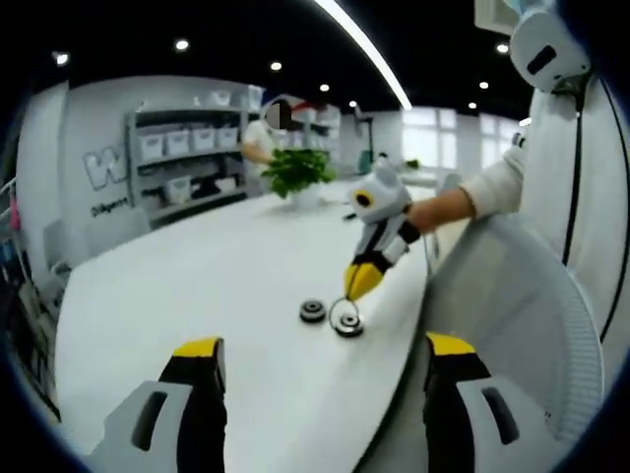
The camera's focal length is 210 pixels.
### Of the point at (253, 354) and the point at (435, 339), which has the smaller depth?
the point at (435, 339)

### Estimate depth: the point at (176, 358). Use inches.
about 2.7 in

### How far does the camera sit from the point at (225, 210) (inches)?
about 44.5 in

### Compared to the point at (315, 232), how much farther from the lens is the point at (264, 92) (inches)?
about 87.3 in

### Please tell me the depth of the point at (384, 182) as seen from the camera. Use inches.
about 10.6 in

